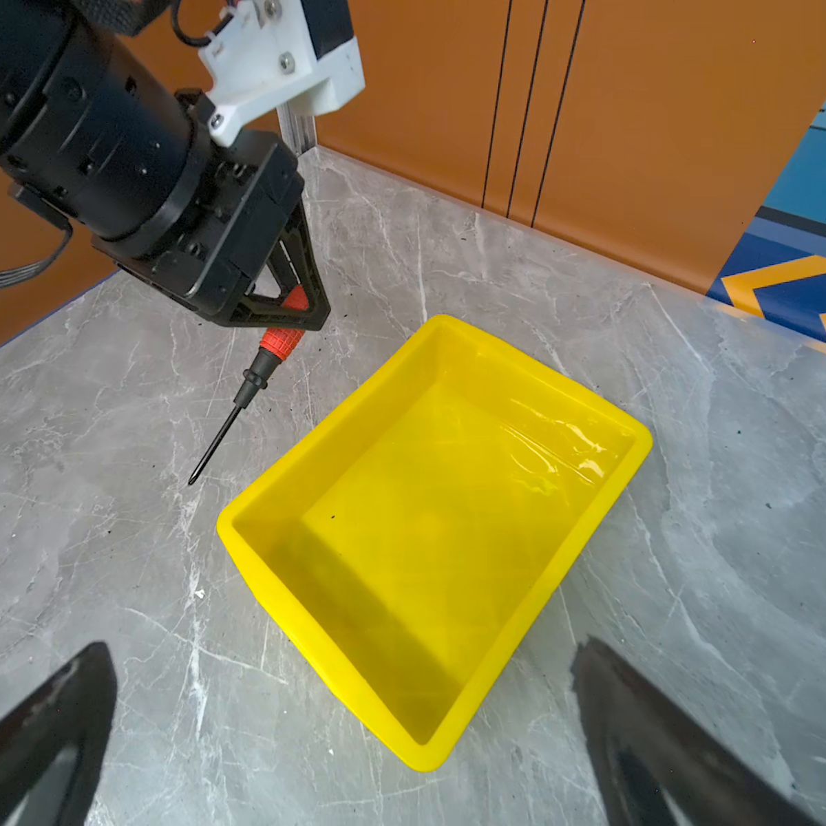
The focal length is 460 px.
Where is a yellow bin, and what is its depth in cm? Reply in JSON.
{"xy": [407, 537], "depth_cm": 35.6}
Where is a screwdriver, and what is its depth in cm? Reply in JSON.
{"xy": [279, 342], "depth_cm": 25.5}
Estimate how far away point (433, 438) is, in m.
0.404
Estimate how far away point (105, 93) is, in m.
0.147
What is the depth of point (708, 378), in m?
0.411
